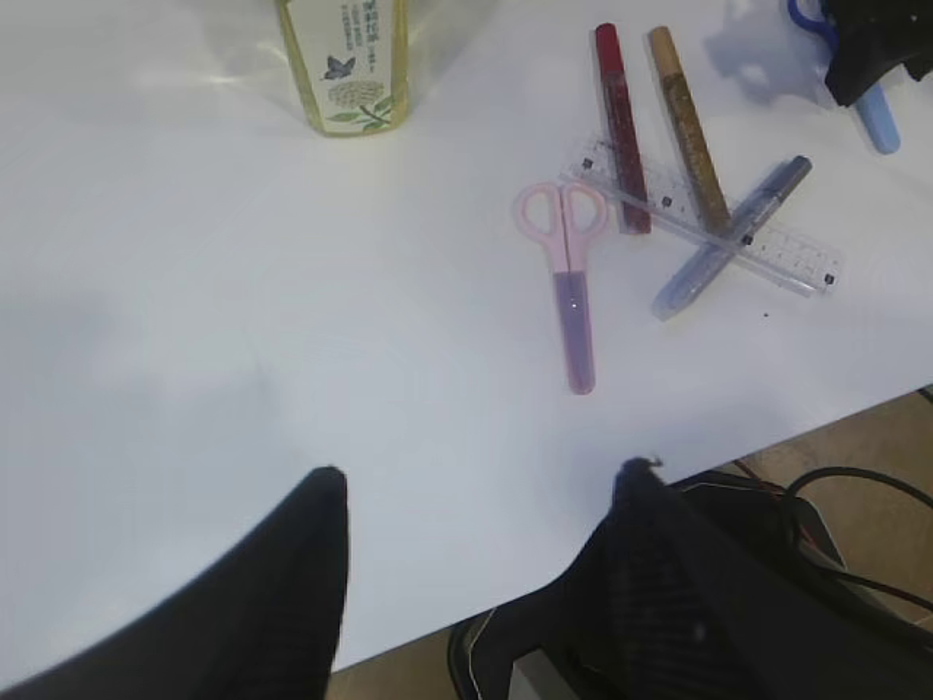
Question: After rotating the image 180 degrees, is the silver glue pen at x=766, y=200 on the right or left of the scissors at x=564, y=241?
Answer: left

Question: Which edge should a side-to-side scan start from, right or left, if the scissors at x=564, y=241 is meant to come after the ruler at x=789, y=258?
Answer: right

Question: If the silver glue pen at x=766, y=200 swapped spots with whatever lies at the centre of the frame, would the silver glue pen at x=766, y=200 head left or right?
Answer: left

